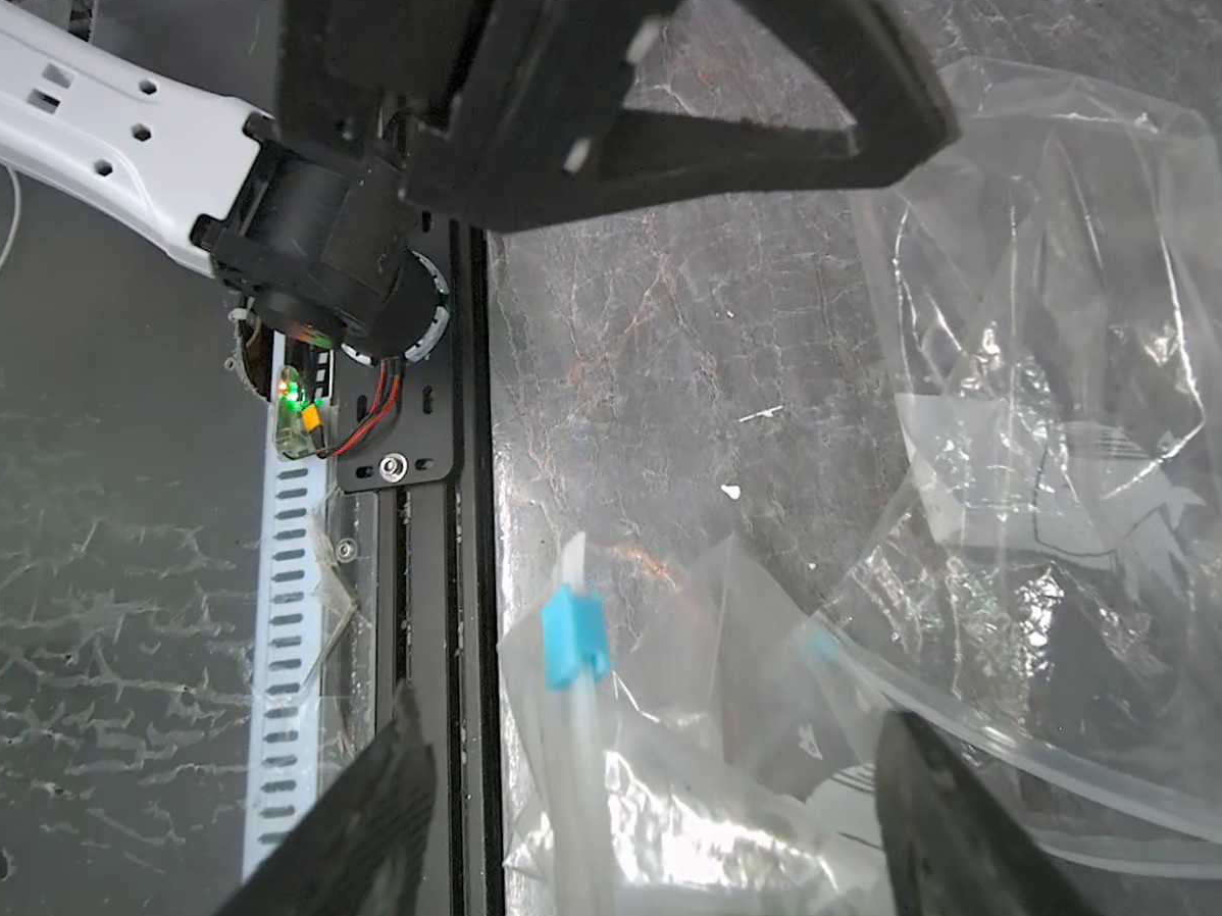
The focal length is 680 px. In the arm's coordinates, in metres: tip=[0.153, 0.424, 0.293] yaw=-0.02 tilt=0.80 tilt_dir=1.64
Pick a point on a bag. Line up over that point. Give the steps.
Bag: pixel (1079, 600)
Spot straight below the gripper: (706, 646)
Gap right in the picture ≈ 0.191 m
Gap up in the picture ≈ 0.023 m
Picture right, in the arm's axes = (cos(yaw), sin(yaw)) = (cos(-0.02), sin(-0.02)) = (1.000, -0.020)
Picture up, in the arm's axes = (-sin(yaw), cos(yaw)) = (0.020, 1.000)
Move = gap right × picture right + gap up × picture up = 0.191 × (1.000, -0.020) + 0.023 × (0.020, 1.000) = (0.191, 0.019) m
New position = tip + move = (0.153, 0.424) + (0.191, 0.019) = (0.344, 0.443) m
Length of the move = √(0.191² + 0.019²) = 0.192 m
Lined up before moving (within 0.02 m)? 0.192 ≥ 0.02, so no
